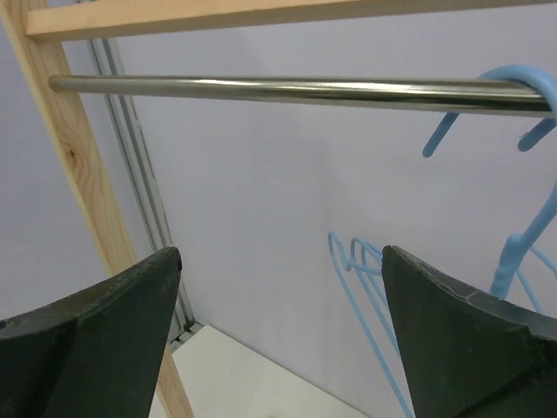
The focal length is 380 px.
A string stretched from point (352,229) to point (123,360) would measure 15.3 in.
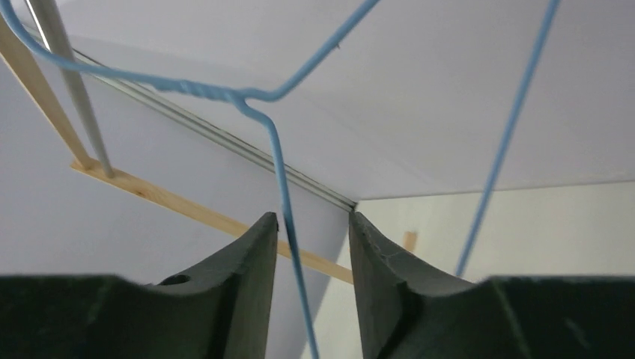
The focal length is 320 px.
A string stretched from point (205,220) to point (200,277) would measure 17.9 in.
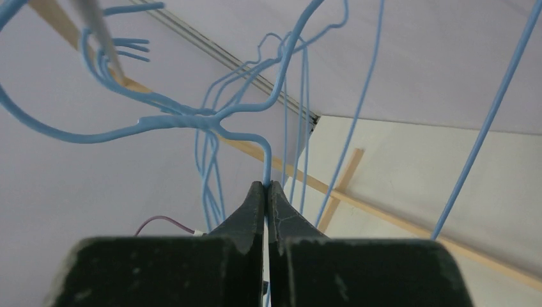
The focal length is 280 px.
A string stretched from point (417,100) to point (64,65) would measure 33.8 in.
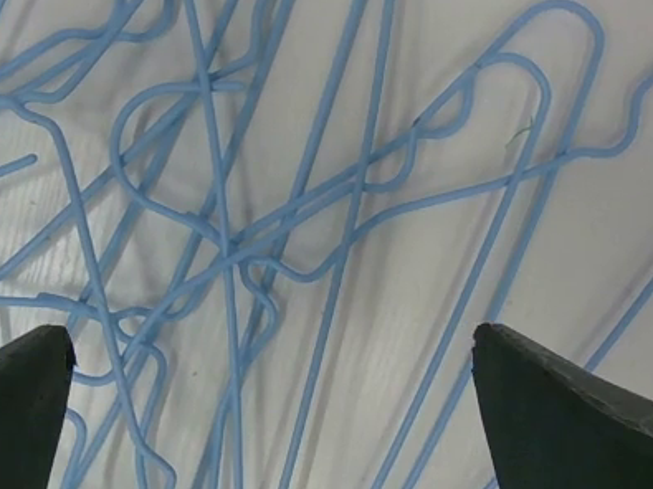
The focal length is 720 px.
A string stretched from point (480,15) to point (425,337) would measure 5.4 in.
